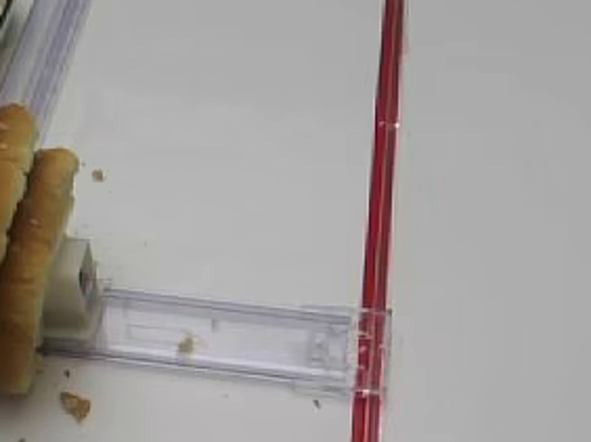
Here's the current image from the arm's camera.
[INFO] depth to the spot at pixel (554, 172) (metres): 0.474
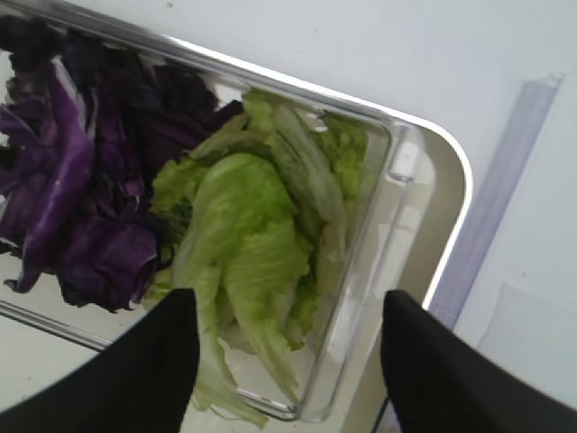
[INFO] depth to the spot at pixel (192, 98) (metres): 0.211
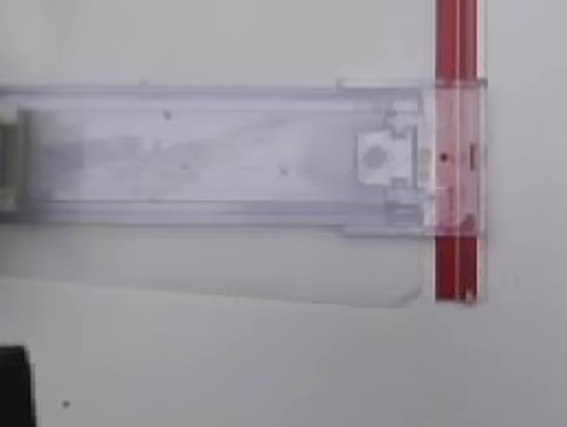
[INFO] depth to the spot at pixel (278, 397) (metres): 0.268
